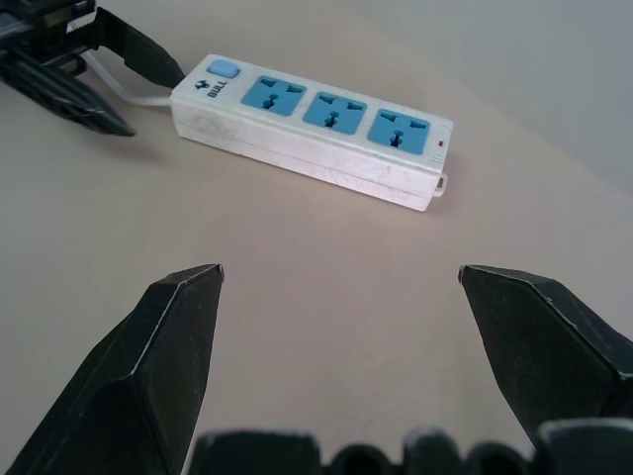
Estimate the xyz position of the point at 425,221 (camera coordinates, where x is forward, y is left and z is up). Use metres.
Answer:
(0.260, -0.077, 0.011)

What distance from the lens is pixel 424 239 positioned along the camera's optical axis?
251 mm

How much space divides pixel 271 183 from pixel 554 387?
0.220m

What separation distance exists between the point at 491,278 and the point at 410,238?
0.533 ft

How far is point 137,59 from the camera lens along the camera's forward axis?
286mm

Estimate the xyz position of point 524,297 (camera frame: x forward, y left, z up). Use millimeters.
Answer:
(76, -42, -12)

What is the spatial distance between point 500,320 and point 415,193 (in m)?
0.170

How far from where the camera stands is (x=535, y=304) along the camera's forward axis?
0.239ft

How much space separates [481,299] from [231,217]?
0.597 ft

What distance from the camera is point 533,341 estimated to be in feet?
0.239

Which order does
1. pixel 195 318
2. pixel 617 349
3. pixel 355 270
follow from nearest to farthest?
pixel 617 349
pixel 195 318
pixel 355 270

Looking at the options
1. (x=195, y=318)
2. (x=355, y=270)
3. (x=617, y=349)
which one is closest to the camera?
(x=617, y=349)

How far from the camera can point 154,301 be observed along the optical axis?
0.071 m

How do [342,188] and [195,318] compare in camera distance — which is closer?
[195,318]

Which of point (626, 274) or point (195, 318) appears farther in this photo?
point (626, 274)

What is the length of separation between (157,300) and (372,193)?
203 millimetres

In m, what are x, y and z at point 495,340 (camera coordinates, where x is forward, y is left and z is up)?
(0.086, -0.041, -0.023)

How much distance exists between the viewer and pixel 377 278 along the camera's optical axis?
0.753 ft

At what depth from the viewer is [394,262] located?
23.8 cm

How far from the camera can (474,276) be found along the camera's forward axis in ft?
0.320

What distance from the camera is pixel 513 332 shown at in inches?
3.13

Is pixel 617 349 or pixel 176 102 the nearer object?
pixel 617 349
